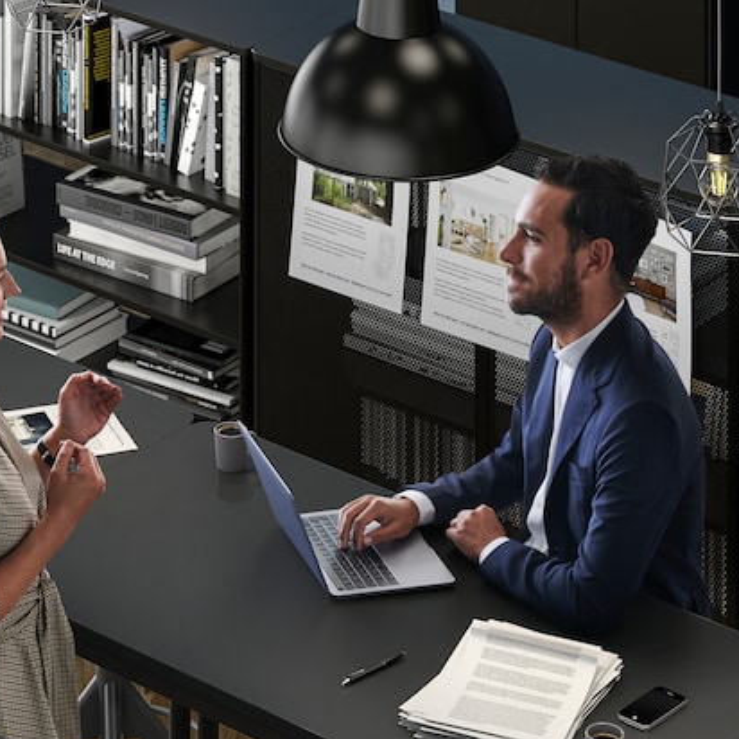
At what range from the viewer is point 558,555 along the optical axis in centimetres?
620

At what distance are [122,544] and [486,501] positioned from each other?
2.15 feet

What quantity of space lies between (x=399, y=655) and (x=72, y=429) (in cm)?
96

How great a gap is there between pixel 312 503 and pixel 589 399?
761 mm

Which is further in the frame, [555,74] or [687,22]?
[687,22]

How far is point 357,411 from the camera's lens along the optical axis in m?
8.04

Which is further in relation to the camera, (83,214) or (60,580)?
(83,214)

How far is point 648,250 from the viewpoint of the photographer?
6.89 meters

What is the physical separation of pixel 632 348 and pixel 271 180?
7.11 feet

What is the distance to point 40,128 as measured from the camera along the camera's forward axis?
8.67m

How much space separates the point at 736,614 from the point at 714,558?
0.40ft

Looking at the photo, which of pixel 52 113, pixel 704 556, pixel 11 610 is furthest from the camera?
pixel 52 113

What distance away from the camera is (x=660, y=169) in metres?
6.88

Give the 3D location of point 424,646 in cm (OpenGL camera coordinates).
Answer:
(9, -45, -586)

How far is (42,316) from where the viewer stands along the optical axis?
897cm

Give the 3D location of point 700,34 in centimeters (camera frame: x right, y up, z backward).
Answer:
(90, 90, -963)

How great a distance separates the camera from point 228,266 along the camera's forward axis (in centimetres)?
862

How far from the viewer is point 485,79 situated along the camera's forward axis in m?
4.99

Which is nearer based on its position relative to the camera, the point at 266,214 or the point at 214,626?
the point at 214,626

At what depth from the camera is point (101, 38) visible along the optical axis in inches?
334

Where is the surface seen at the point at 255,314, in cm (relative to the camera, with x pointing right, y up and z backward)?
(-26, 13, -822)

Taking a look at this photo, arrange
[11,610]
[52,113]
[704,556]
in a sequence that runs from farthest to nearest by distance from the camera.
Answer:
[52,113] → [704,556] → [11,610]

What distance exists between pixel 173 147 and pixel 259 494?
197 cm
